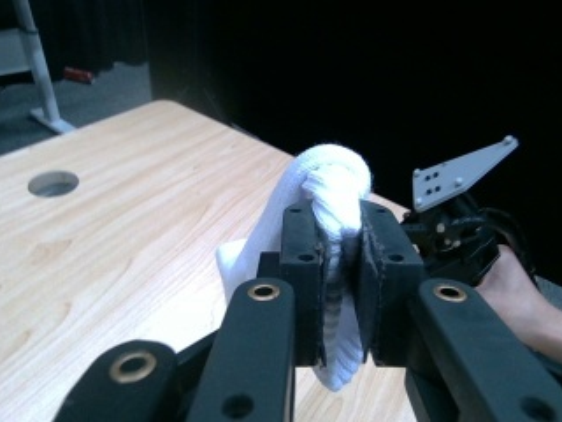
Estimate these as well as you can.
depth diff the spot at (53, 58) - the spot at (383, 347) (mm)	1818
farther from viewpoint the sock near (324, 187) vs the spot at (255, 157)	spot at (255, 157)
the spot at (162, 41) camera distance (mm)	1317
closest to lens, the spot at (334, 247) or the spot at (102, 36)	spot at (334, 247)
estimated depth of the spot at (81, 32) (mm)	1948
